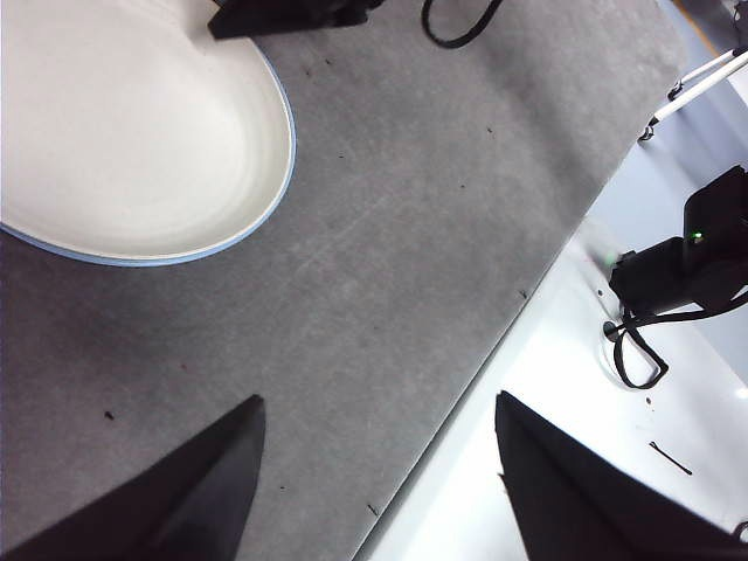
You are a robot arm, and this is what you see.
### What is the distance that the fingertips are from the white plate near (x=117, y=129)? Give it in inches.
about 10.6 in

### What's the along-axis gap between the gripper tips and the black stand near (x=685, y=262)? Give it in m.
about 0.344 m

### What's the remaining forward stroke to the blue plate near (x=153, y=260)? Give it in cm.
about 14.4 cm

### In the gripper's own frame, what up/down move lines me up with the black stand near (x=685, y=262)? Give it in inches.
down 3.1 in

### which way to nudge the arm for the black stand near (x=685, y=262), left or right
right

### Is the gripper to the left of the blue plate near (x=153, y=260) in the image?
no

